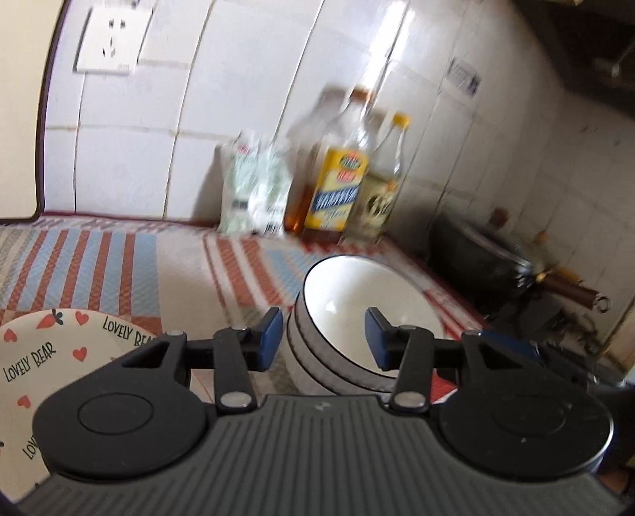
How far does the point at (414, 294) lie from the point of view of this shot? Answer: About 245 mm.
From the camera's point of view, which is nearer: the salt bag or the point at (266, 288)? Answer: The point at (266, 288).
